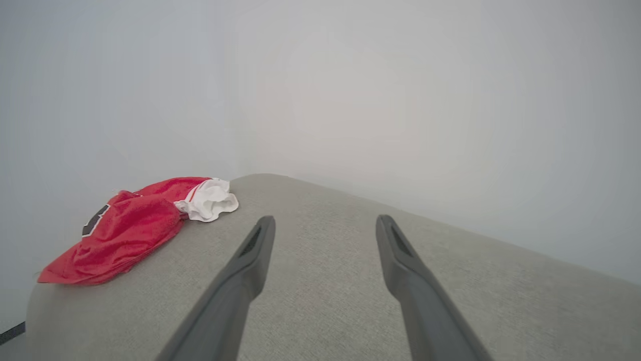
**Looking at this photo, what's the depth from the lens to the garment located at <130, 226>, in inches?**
about 15.3 in

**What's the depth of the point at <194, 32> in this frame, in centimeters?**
about 78.6 cm

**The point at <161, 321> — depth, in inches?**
about 11.1 in

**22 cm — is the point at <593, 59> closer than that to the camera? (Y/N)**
N

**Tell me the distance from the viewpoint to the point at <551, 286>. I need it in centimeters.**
about 29.0 cm

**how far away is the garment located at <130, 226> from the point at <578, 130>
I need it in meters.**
about 0.718 m

